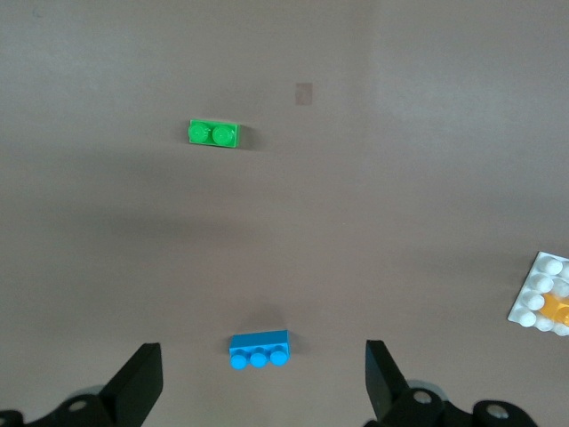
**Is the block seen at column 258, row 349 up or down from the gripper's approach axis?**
Down.

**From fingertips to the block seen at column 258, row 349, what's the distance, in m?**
About 0.416 metres.

